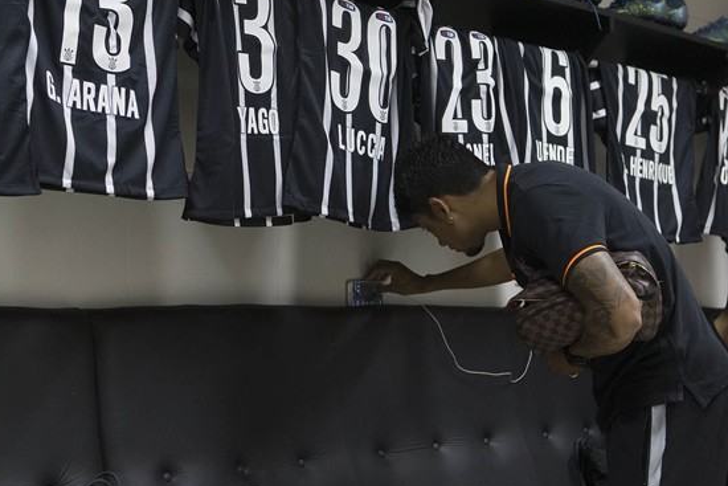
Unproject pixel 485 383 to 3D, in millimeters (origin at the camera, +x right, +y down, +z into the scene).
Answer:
(387, 449, 3043)

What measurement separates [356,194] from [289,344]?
0.46 m

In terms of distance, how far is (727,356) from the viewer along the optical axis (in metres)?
2.16

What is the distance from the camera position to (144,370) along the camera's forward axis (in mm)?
2347

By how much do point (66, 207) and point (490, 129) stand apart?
130cm

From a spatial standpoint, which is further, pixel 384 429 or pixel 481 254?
pixel 481 254

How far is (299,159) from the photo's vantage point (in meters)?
2.52

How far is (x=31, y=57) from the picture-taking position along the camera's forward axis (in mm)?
2102

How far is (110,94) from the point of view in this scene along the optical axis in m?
2.21

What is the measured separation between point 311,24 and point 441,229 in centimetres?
74

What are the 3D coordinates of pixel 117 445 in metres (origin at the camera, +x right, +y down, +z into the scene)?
(-0.60, 0.49, 2.27)

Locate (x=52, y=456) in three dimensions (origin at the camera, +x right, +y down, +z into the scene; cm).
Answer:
(-72, 49, 217)

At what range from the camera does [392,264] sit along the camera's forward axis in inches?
119

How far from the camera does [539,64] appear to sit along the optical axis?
319 centimetres

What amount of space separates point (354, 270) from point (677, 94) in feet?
5.03

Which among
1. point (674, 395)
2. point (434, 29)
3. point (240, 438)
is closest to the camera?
point (674, 395)

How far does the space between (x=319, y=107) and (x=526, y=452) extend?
1.30 metres

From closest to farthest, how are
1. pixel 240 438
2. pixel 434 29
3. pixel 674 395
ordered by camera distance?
pixel 674 395
pixel 240 438
pixel 434 29

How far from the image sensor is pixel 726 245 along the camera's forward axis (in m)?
3.87

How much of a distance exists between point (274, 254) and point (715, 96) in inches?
80.1

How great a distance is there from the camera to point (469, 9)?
10.1 ft
